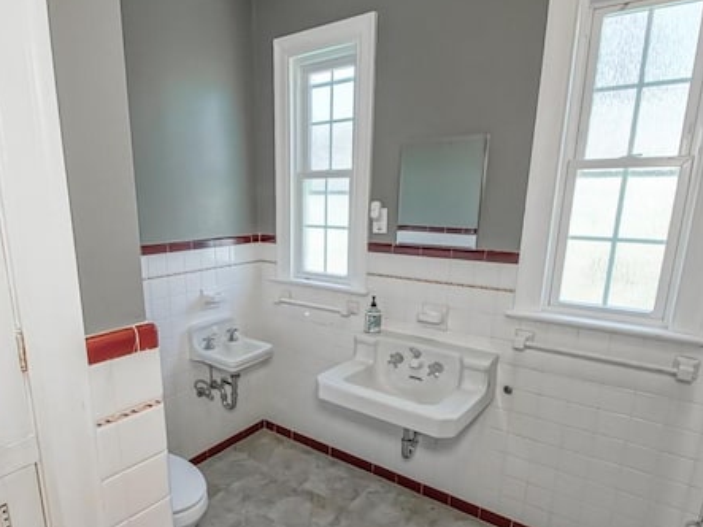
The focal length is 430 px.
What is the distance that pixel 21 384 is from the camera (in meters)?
0.77

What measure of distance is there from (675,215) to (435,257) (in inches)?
35.3

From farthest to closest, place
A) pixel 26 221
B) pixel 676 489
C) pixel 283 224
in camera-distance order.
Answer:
pixel 283 224
pixel 676 489
pixel 26 221

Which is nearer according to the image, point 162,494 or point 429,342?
point 162,494

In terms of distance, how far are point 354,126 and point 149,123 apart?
1.01 meters

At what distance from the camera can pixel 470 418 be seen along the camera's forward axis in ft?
6.08

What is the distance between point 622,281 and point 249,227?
1.92m

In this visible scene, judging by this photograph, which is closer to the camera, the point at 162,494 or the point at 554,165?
the point at 162,494

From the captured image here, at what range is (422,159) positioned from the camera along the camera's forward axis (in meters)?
2.09

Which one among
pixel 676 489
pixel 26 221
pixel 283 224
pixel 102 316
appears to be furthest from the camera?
pixel 283 224

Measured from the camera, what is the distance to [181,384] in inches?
89.5

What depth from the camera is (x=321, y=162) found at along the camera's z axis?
8.18ft

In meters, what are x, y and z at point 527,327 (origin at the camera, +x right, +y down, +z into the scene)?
(0.76, 0.29, 1.93)

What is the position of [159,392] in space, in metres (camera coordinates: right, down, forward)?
(-0.49, 0.33, 1.02)

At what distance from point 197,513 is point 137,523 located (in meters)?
0.69

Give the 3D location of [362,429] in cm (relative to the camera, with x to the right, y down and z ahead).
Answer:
(5, 97, 243)

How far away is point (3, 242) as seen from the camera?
72cm

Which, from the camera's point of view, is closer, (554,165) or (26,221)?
(26,221)

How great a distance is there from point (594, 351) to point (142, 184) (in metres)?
2.13

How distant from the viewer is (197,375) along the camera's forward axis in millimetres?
2352

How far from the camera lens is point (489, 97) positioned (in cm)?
193

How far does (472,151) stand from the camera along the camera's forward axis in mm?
1980

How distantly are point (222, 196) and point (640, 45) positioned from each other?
1.96 m
